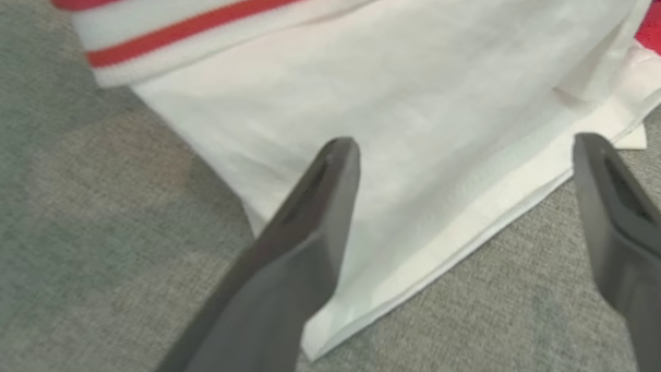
- pixel 106,212 or pixel 480,336 in front: Pixel 480,336
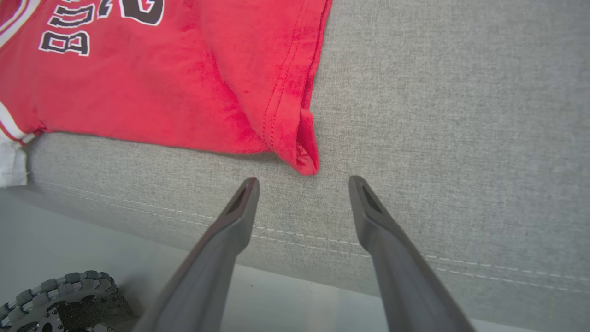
- pixel 90,188 or the robot wheel @ 60,286 in front: Pixel 90,188
